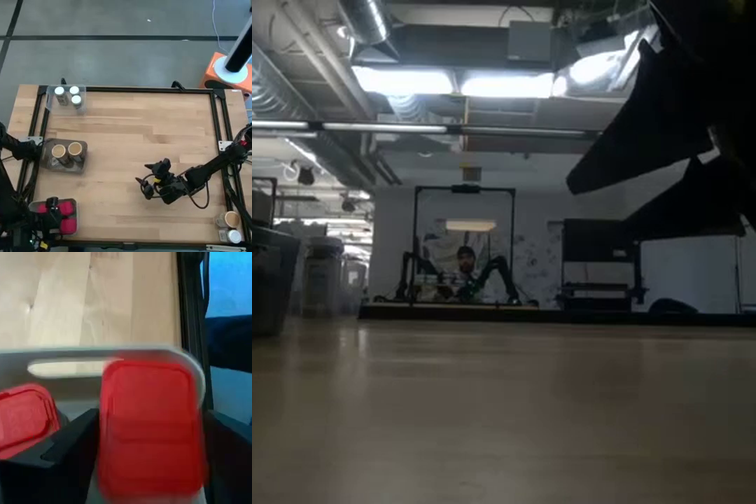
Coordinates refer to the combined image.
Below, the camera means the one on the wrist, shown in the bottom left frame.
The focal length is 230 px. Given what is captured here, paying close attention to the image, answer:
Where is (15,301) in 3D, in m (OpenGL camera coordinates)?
(-0.104, 0.072, -0.214)

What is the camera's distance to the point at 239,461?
0.076 metres

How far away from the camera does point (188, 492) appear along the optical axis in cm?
9.1

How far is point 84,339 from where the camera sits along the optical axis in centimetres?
21.0

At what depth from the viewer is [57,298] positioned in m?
0.220

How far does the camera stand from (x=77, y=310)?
219 millimetres

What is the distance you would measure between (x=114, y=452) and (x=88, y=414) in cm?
1.9

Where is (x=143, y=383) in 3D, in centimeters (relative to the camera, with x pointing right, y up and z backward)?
(0.8, -0.3, -10.3)

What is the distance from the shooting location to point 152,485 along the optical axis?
0.296 feet

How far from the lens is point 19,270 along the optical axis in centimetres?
22.5

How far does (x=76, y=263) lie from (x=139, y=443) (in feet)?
0.692

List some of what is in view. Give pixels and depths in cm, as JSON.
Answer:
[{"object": "red spice box", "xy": [151, 426], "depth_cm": 9.7}]

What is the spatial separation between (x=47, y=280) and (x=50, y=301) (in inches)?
0.98

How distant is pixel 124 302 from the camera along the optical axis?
0.227m

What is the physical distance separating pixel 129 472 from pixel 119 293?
7.33 inches

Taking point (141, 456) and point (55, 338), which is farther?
point (55, 338)

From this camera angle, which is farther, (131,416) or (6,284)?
(6,284)

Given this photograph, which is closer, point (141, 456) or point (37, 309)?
point (141, 456)
